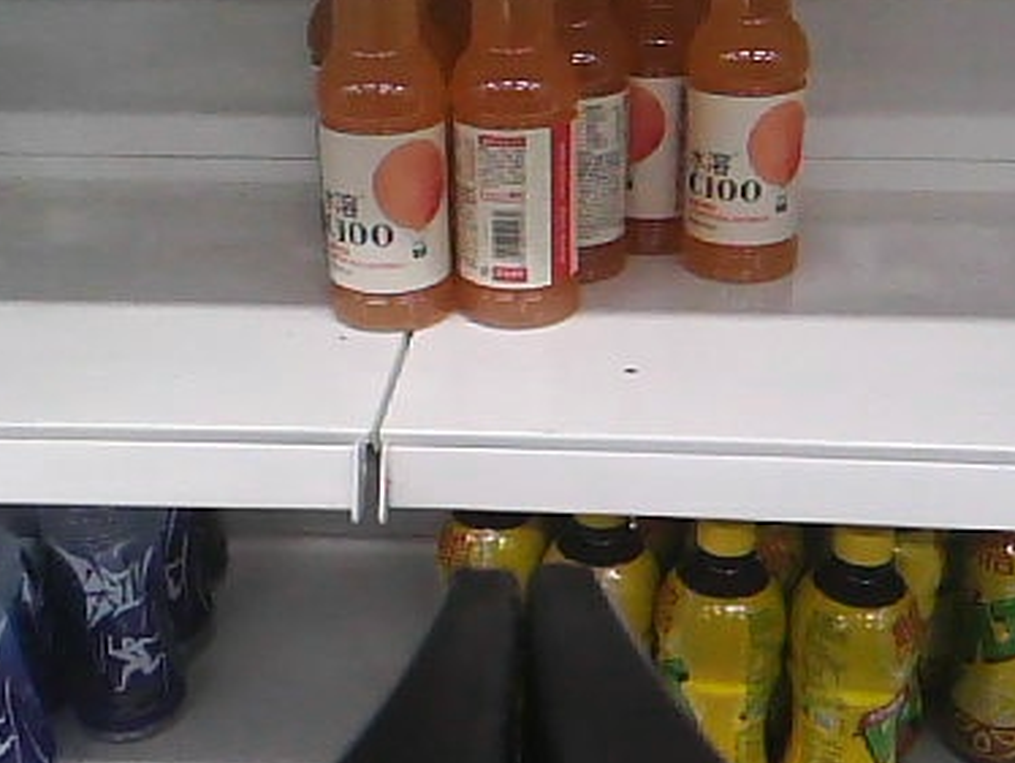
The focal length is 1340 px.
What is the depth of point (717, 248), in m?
0.725
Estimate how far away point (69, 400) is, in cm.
61.4
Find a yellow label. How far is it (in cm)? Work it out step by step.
Location: (856, 655)
Opposite edges: (793, 691), (901, 705)
Apparent size = √((901 - 793)² + (705 - 691)²) = 109 px
True size ≈ 5.4 cm
Depth = focal length × true size / apparent size = 1340 × 5.4 / 109 = 66.4 cm
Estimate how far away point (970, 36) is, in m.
0.824
